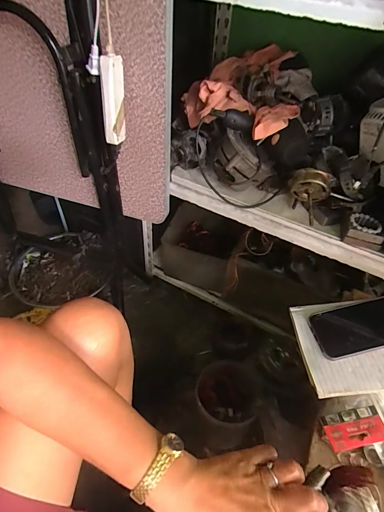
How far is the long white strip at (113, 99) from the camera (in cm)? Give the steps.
Edge pixels: (111, 54), (116, 145)
True size ≈ 15.5 cm
Apparent size = √((116 − 111)² + (145 − 54)²) = 91 px
Focal length ≈ 320 px
Distance from the camera = focal length × true size / apparent size = 320 × 15.5 / 91 = 54.5 cm
